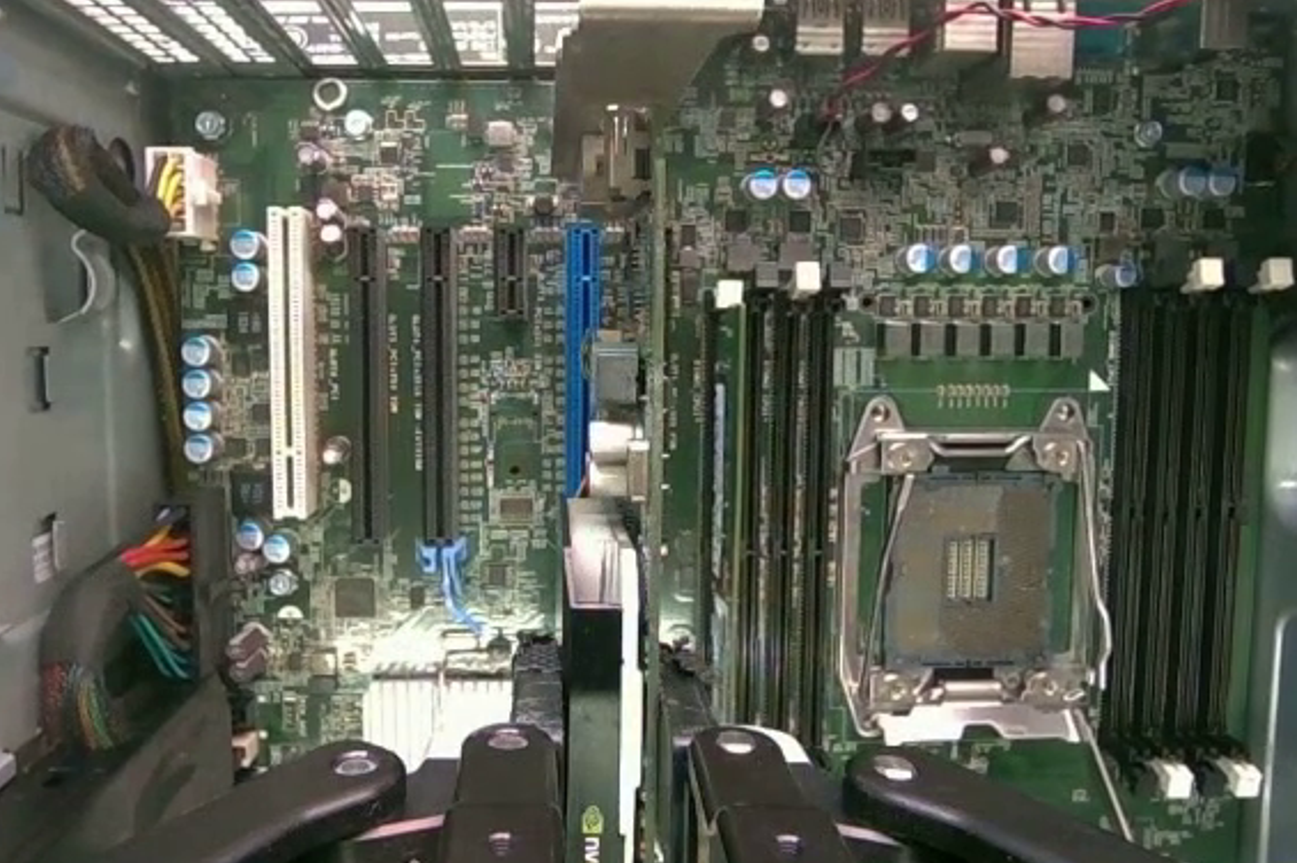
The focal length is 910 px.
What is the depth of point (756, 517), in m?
0.264
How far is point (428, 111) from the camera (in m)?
0.256
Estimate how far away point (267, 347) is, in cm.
25.9
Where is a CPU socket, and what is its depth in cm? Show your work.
Position in the image: (972, 618)
Opposite edges: (974, 430), (974, 726)
Apparent size = 726 − 430 = 296 px
Real size ≈ 8.7 cm
Depth = focal length × real size ÷ apparent size = 910 × 8.7 ÷ 296 = 26.7 cm
